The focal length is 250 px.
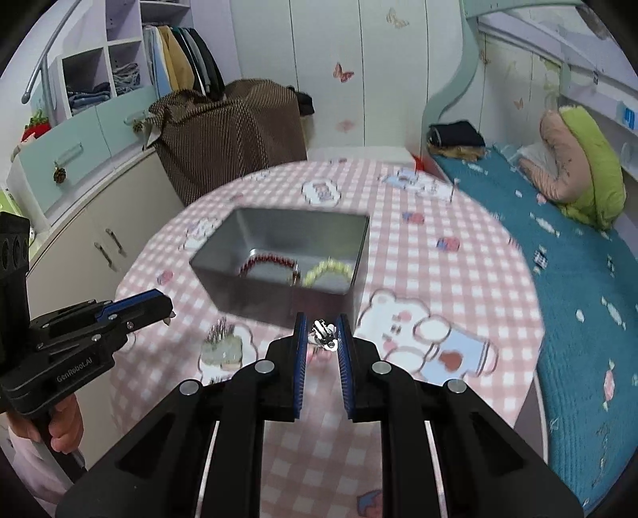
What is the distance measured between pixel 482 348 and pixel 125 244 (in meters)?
0.998

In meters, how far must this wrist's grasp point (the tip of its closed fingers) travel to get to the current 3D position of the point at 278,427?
0.099

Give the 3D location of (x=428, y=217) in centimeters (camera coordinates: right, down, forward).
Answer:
(15.3, -5.8, 31.8)

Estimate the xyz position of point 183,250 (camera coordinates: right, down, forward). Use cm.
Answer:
(-19.9, -1.3, 32.4)

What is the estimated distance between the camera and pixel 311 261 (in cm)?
27.7

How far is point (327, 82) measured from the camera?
1.196 metres

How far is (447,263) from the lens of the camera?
0.830ft

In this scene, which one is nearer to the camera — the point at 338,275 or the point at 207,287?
the point at 207,287

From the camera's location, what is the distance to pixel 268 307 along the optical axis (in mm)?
198

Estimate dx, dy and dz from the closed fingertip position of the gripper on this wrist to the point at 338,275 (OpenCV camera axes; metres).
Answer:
(0.020, -0.019, 0.126)

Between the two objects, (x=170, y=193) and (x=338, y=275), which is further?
(x=170, y=193)

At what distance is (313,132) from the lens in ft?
4.723

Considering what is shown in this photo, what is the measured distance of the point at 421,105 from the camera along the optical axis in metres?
1.210

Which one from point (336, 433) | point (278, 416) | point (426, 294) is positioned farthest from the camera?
point (426, 294)

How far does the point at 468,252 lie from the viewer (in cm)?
26.1

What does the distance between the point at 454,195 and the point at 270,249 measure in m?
0.308

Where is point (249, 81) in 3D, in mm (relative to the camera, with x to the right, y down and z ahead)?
(-372, -959, 1035)

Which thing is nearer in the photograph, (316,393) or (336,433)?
(336,433)

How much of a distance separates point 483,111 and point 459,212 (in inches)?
57.85

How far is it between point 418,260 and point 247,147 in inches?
29.47

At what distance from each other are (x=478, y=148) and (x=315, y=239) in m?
1.392

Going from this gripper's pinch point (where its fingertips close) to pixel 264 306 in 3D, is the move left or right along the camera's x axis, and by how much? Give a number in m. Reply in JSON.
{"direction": "left", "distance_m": 0.046}

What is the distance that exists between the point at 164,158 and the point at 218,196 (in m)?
0.694

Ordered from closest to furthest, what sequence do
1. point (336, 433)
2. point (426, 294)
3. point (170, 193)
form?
1. point (336, 433)
2. point (426, 294)
3. point (170, 193)

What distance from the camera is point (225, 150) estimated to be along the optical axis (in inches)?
31.32

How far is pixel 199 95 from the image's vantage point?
0.929 m

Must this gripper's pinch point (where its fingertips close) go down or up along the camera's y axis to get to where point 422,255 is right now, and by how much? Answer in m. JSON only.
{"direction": "up", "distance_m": 0.041}
